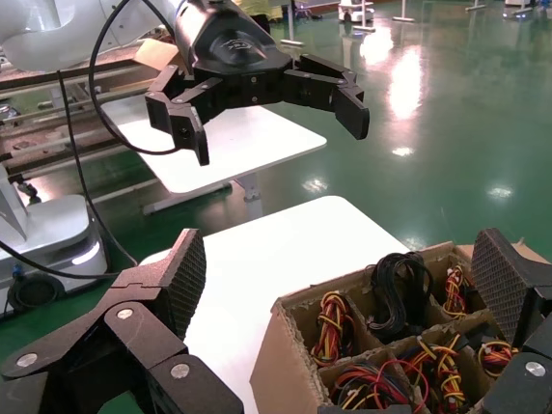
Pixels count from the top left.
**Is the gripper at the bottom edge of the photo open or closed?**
It is open.

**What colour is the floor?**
The floor is green.

**Estimate depth: the spot at [261, 117]. I need it in feet. Roughly is fine. Just the number.**
6

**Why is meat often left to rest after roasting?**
Resting lets the juices settle back into the meat so it stays moist when cut.

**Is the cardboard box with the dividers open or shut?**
The cardboard box is open at the top.

**How far is the spot at [476, 23] from me, looking through this camera, in feet? Roughly is fine. Just the number.**
21

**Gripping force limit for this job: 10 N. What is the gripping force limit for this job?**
10 N

**Would you say the spot at [290, 386] is behind the white platform @ [263, 262], depth-wise, from the camera's view? Yes or no?**
no

